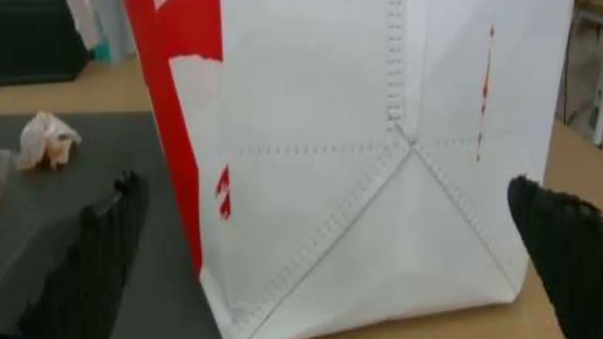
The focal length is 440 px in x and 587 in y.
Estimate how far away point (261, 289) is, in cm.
25.5
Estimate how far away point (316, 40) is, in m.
0.219
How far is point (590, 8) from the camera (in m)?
1.202
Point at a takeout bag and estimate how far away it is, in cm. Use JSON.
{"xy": [351, 25], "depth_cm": 21.9}
